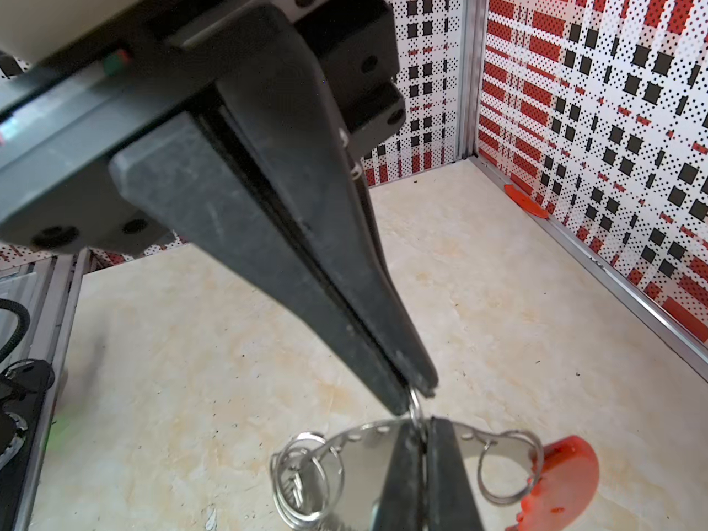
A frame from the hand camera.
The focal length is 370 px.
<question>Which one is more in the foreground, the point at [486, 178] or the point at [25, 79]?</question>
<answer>The point at [25, 79].</answer>
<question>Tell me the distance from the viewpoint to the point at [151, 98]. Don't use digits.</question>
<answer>Three inches.</answer>
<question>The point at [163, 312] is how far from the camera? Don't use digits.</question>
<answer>Twenty-three inches.</answer>
